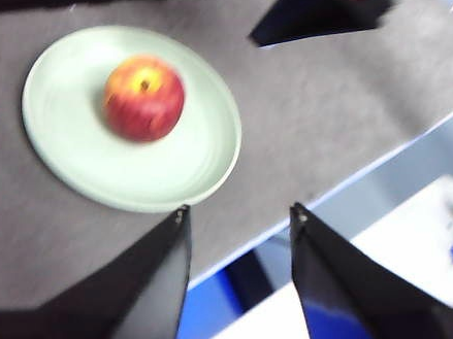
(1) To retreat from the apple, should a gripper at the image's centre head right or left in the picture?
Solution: Right
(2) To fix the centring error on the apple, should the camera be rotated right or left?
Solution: Left
